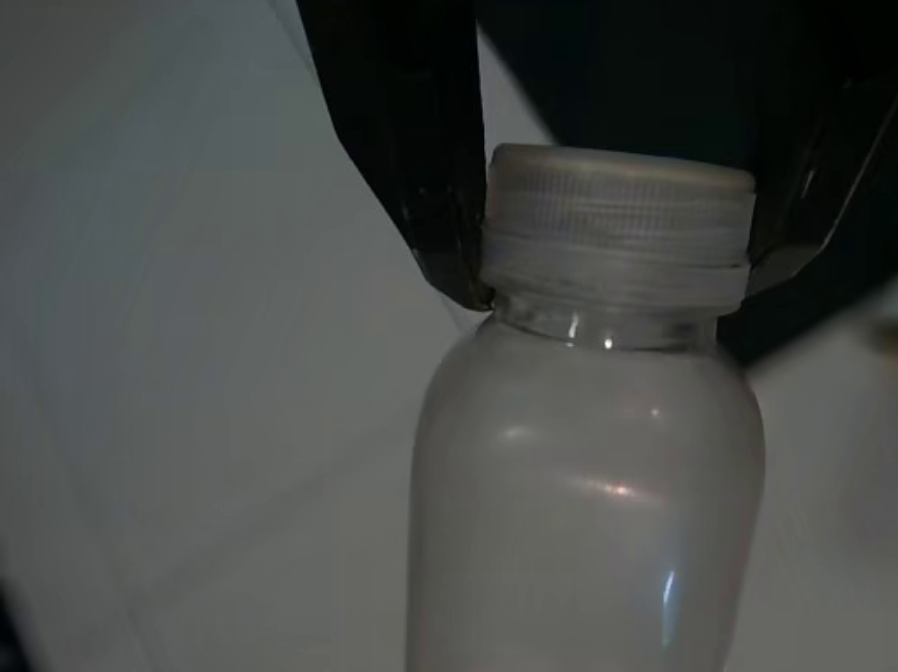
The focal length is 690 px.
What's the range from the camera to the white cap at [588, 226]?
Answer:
about 7.8 centimetres
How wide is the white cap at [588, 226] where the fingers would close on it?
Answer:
about 1.8 centimetres
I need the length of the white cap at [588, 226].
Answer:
about 3.2 centimetres
